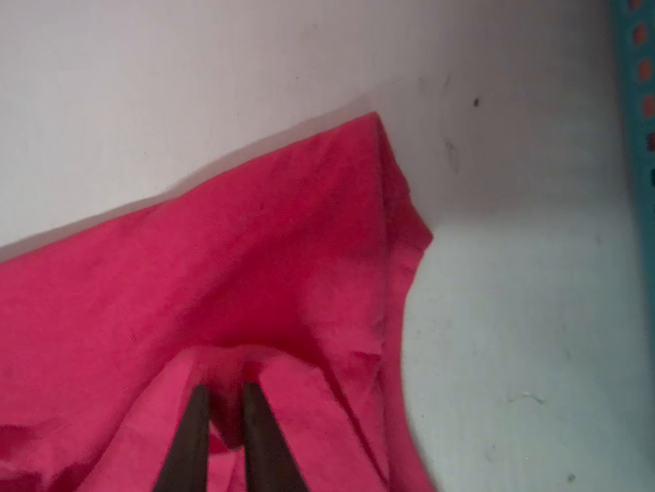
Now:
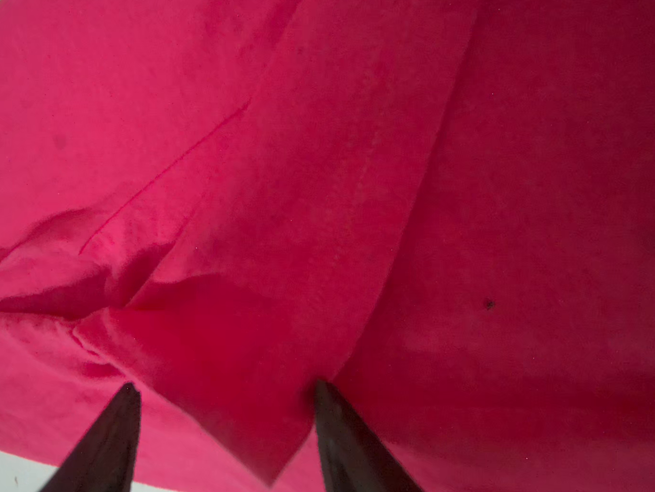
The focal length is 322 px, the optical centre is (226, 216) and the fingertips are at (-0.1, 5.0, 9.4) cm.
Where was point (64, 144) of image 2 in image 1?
[11, 375]
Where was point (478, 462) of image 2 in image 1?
out of view
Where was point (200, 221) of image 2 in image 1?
[114, 453]
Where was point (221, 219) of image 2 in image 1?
[132, 453]
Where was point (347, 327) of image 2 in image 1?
out of view
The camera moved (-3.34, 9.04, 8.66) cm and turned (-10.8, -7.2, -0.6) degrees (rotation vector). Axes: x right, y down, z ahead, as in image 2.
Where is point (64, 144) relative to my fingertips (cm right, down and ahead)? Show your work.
Match in image 1: (11, 375)
Lens distortion: small, but non-square pixels can throw off triangulation
Depth by eye ≈ 15.3 cm
Right of the camera ≈ -7.7 cm
Down from the camera ≈ -3.2 cm
Offset = (right, down, depth) - fingertips = (-7.7, -3.2, 15.3) - (-0.1, 5.0, 9.4) = (-7.6, -8.2, 5.9) cm
If I closed now, would that point be between the fingertips? no
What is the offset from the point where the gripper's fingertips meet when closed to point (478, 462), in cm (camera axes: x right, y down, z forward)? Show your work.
Match in image 1: out of view, so can't triangulate
Depth by eye ≈ 9.1 cm
Right of the camera ≈ 7.2 cm
Down from the camera ≈ 6.5 cm
Offset = (right, down, depth) - fingertips = (7.2, 6.5, 9.1) - (-0.1, 5.0, 9.4) = (7.3, 1.5, -0.3) cm
If I closed now, would that point be between the fingertips? no
